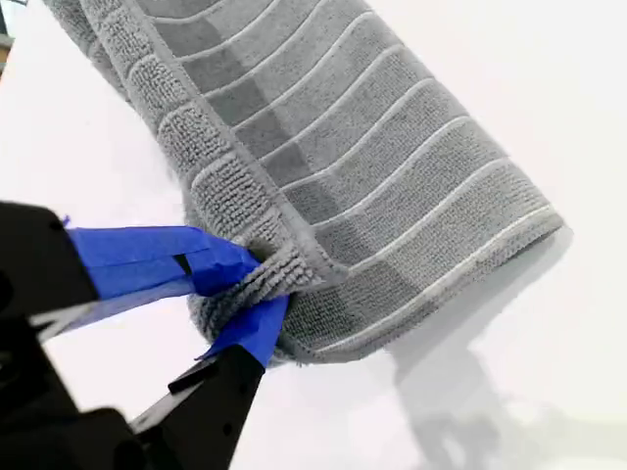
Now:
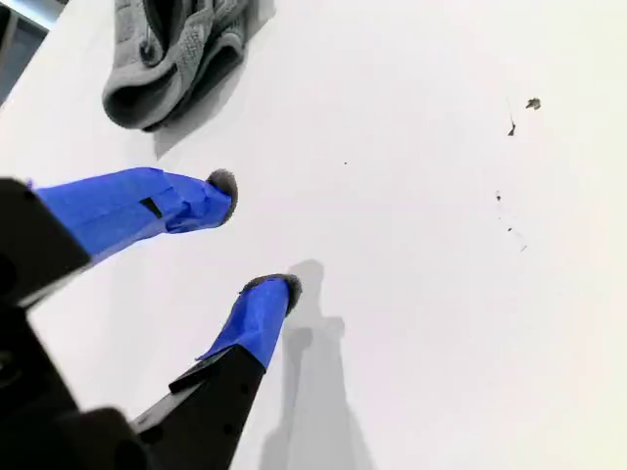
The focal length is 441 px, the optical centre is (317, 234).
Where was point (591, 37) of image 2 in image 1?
out of view
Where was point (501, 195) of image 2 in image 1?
out of view
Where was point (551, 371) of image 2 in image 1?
out of view
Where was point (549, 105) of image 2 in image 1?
out of view
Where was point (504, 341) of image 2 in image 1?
out of view
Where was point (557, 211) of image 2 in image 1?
out of view
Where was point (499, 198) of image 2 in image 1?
out of view
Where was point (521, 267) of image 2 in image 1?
out of view
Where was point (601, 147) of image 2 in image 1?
out of view
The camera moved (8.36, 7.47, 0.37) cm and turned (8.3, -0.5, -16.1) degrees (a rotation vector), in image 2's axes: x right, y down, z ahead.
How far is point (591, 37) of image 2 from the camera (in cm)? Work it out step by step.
Match in image 1: out of view, so can't triangulate
Depth by eye: about 11.1 cm
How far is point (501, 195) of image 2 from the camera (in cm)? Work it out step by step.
Match in image 1: out of view, so can't triangulate
Depth by eye: about 11.4 cm
